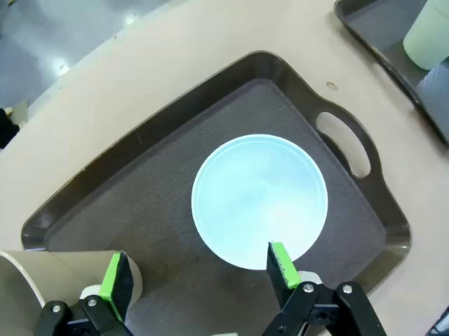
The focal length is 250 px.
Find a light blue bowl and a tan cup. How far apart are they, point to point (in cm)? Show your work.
Light blue bowl: pixel (259, 199), depth ≈ 20.9 cm
Tan cup: pixel (31, 279), depth ≈ 9.7 cm
Offset across the image ≈ 13.4 cm
Depth offset = 20.9 − 9.7 = 11.2 cm
Straight-line distance = √(offset across the image² + depth offset²) = √(13.4² + 11.2²) = 17.5 cm
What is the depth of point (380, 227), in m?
0.244
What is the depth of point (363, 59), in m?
0.289
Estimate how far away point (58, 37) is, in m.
1.282
